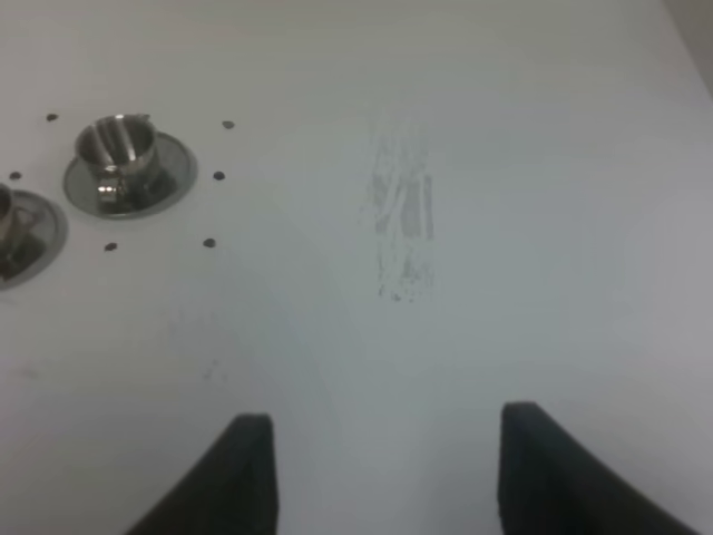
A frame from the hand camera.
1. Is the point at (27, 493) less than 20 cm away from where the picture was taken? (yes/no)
Yes
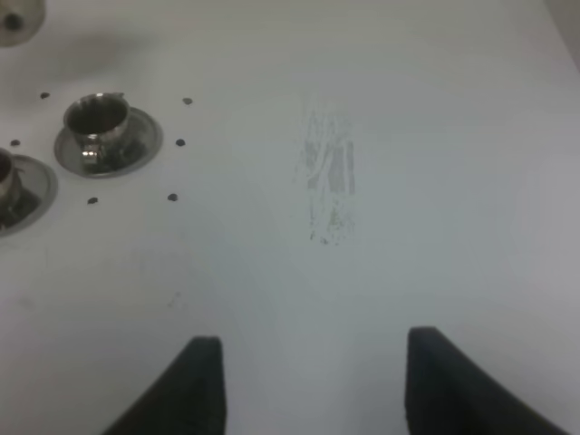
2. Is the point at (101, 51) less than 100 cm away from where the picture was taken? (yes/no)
Yes
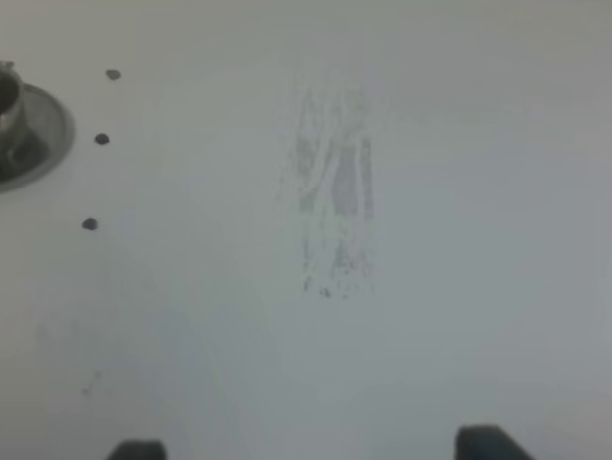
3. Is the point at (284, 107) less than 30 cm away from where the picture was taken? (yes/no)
No
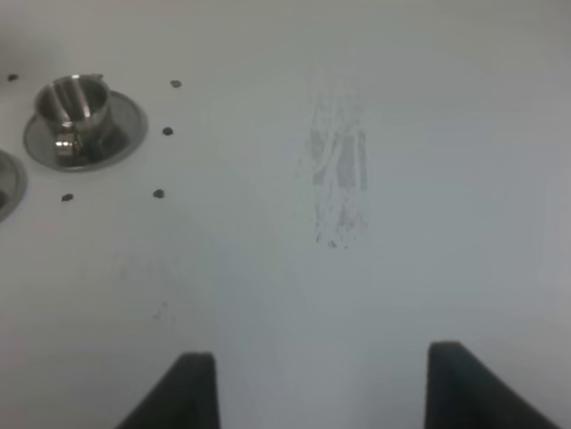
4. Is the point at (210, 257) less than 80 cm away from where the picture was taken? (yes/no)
Yes
